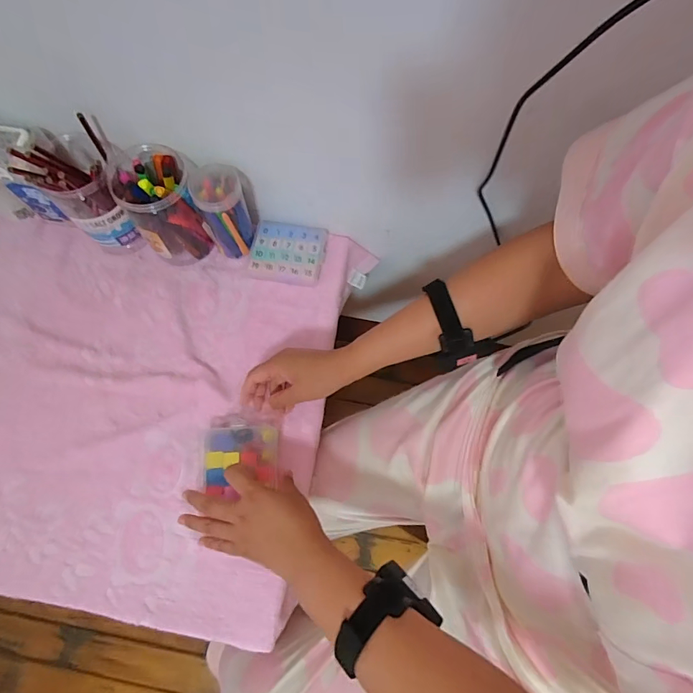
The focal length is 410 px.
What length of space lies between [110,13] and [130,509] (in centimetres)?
55.4

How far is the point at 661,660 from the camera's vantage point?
201 millimetres

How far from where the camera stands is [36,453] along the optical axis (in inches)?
22.00

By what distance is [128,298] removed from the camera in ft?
2.102

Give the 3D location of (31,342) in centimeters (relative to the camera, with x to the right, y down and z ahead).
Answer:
(-46.4, -0.6, 60.9)

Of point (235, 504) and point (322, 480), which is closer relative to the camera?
point (235, 504)

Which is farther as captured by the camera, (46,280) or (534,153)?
(46,280)

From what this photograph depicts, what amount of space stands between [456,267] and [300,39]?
0.402 metres

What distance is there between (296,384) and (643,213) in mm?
359

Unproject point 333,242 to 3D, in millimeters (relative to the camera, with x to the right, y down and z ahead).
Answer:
(-20, -166, 658)

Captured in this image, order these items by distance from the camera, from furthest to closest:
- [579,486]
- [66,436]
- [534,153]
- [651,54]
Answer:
[66,436], [534,153], [651,54], [579,486]

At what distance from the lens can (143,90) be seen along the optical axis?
1.609 feet

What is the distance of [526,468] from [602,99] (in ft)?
1.154

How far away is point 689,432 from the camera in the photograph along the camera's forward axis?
0.683 feet

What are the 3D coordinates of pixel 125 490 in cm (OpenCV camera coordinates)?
(-29.1, 18.9, 54.4)

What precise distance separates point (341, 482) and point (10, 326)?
1.795 ft

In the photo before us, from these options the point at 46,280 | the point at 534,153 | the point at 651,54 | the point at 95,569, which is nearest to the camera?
the point at 651,54

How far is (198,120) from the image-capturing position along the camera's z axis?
0.520 metres

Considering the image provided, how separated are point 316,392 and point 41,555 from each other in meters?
0.404

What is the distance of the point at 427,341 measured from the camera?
0.462 metres

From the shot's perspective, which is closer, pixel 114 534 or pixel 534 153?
pixel 534 153

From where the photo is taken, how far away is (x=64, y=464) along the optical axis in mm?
555

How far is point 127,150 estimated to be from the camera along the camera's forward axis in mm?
580
